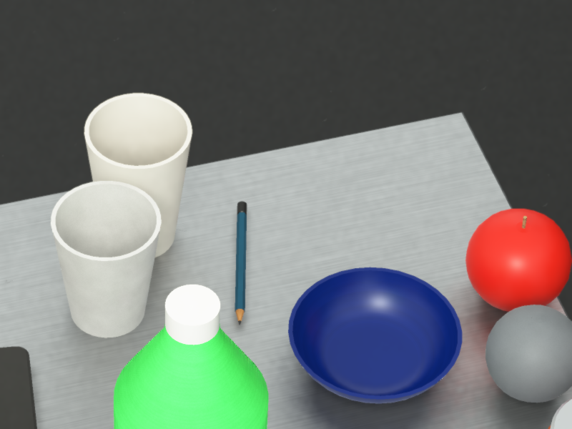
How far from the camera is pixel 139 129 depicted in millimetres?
1843

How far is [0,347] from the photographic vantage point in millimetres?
1782

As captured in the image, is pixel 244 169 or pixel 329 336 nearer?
pixel 329 336

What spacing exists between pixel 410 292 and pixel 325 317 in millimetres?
62

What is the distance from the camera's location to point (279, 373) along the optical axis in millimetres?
1792

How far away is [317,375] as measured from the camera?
1.75 m

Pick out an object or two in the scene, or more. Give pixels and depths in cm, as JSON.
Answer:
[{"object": "cup", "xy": [142, 151], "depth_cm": 185.6}, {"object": "ball", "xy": [531, 353], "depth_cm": 173.6}]

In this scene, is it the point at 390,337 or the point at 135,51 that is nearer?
the point at 390,337

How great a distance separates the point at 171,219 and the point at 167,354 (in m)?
0.42

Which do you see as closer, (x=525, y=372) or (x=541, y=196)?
(x=525, y=372)

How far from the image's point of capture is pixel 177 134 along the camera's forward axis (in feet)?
6.00

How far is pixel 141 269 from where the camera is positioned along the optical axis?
5.772 feet

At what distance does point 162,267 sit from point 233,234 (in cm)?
6.0

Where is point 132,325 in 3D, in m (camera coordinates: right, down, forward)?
(-0.107, 0.077, 1.809)

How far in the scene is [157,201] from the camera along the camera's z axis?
5.935 ft

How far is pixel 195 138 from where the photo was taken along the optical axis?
326.1 centimetres

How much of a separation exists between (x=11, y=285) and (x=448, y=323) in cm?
31.0

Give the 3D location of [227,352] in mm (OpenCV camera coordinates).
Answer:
(-33, 77, 1439)
